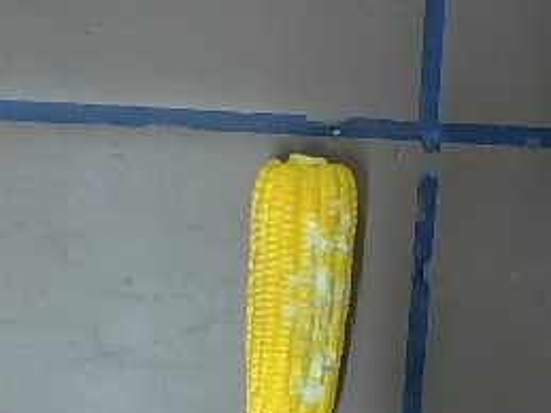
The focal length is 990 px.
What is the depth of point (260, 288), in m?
0.474
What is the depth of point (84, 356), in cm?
52.0
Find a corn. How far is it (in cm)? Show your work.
Pixel: (303, 235)
Opposite edges: (246, 332), (344, 339)
Size in the image = √((344 − 246)² + (339 − 332)²) = 98 px
Real size ≈ 4.8 cm
Depth = focal length × real size / size in the image = 990 × 4.8 / 98 = 48.5 cm
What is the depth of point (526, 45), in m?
0.496
